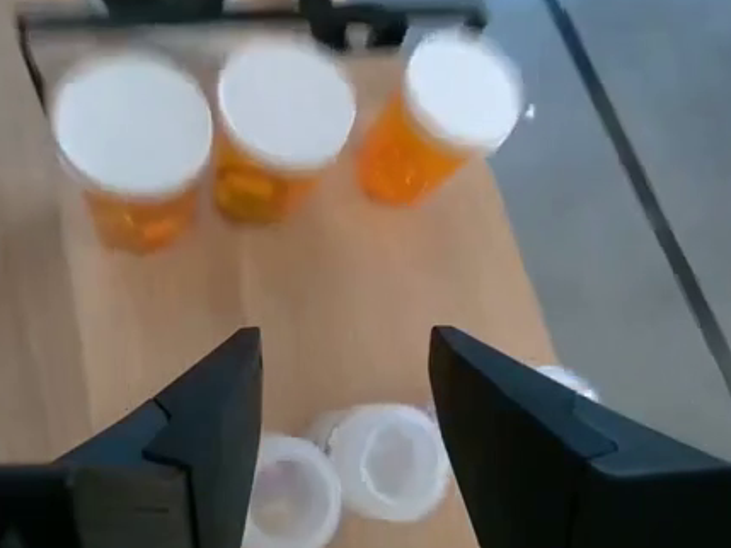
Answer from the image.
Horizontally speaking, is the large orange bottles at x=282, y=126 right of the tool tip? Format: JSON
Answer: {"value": false}
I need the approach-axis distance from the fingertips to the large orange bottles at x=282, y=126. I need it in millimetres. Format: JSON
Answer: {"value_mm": 78}
